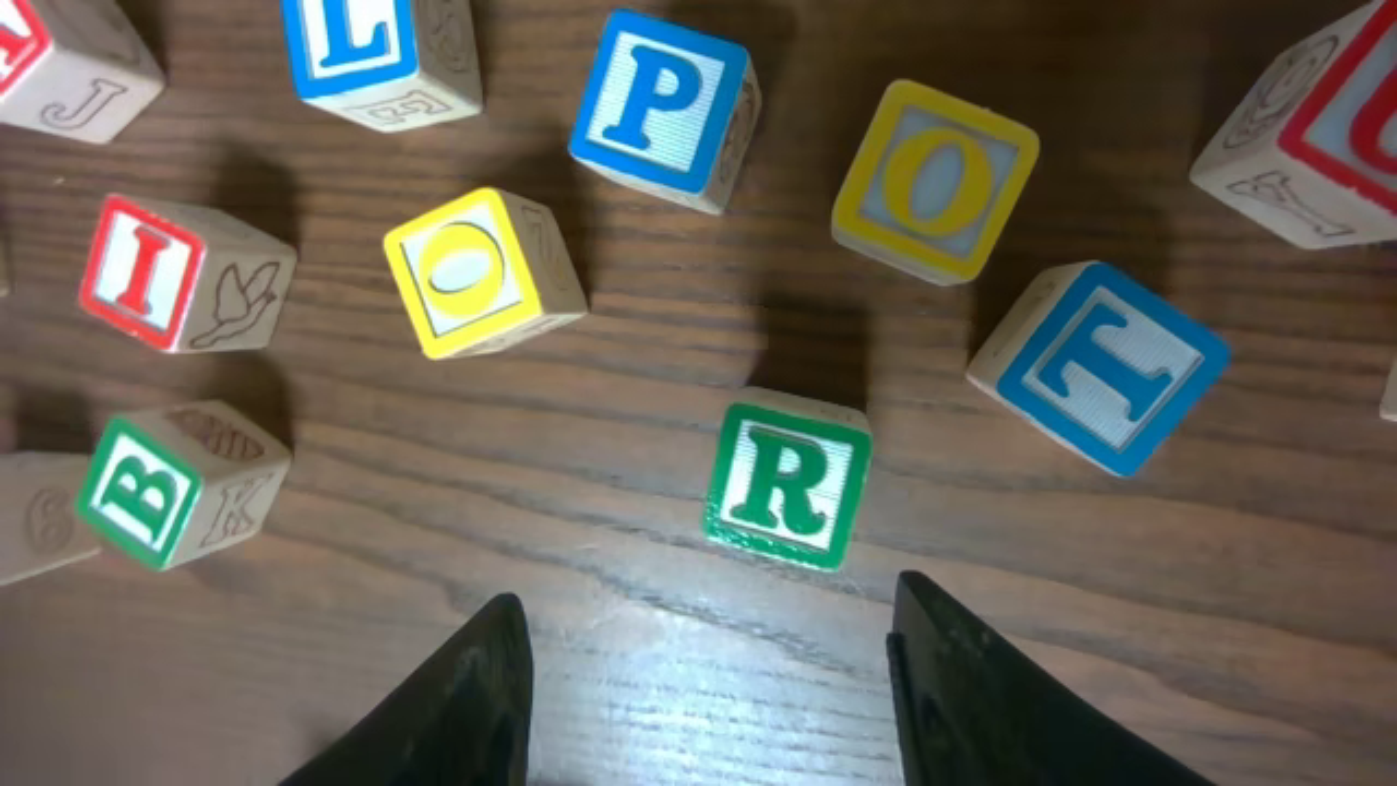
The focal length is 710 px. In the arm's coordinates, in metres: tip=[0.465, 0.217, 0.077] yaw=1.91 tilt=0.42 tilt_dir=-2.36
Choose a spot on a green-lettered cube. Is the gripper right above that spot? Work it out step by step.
Green-lettered cube: pixel (793, 439)
Going straight down, the gripper lands at: (739, 548)
Offset right in the image: about 0.010 m
Offset up in the image: about 0.023 m
Image right, in the arm's axes = (cos(yaw), sin(yaw)) = (cos(1.91), sin(1.91)) = (-0.333, 0.943)
Image up, in the arm's axes = (-sin(yaw), cos(yaw)) = (-0.943, -0.333)
Move = offset right * image right + offset up * image up = 0.010 * (-0.333, 0.943) + 0.023 * (-0.943, -0.333) = (-0.025, 0.002) m
Target = tip + move = (0.465, 0.217) + (-0.025, 0.002) = (0.440, 0.219) m
Length of the move = sqrt((-0.025)^2 + 0.002^2) = 0.025 m
Lined up (within 0.02 m)? 0.025 >= 0.02, so no
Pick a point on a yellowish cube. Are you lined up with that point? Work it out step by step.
Yellowish cube: pixel (948, 156)
Going straight down, the gripper lands at: (739, 548)
Offset right in the image: about 0.039 m
Offset up in the image: about 0.076 m
Image right, in the arm's axes = (cos(yaw), sin(yaw)) = (cos(1.91), sin(1.91)) = (-0.333, 0.943)
Image up, in the arm's axes = (-sin(yaw), cos(yaw)) = (-0.943, -0.333)
Move = offset right * image right + offset up * image up = 0.039 * (-0.333, 0.943) + 0.076 * (-0.943, -0.333) = (-0.085, 0.011) m
Target = tip + move = (0.465, 0.217) + (-0.085, 0.011) = (0.380, 0.228) m
Length of the move = sqrt((-0.085)^2 + 0.011^2) = 0.086 m
Lined up (within 0.02 m)? 0.086 >= 0.02, so no
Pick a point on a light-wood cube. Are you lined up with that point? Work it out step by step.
Light-wood cube: pixel (476, 254)
Going straight down, the gripper lands at: (739, 548)
Offset right in the image: about -0.056 m
Offset up in the image: about 0.060 m
Image right, in the arm's axes = (cos(yaw), sin(yaw)) = (cos(1.91), sin(1.91)) = (-0.333, 0.943)
Image up, in the arm's axes = (-sin(yaw), cos(yaw)) = (-0.943, -0.333)
Move = offset right * image right + offset up * image up = -0.056 * (-0.333, 0.943) + 0.060 * (-0.943, -0.333) = (-0.038, -0.073) m
Target = tip + move = (0.465, 0.217) + (-0.038, -0.073) = (0.427, 0.144) m
Length of the move = sqrt((-0.038)^2 + (-0.073)^2) = 0.082 m
Lined up (within 0.02 m)? 0.082 >= 0.02, so no
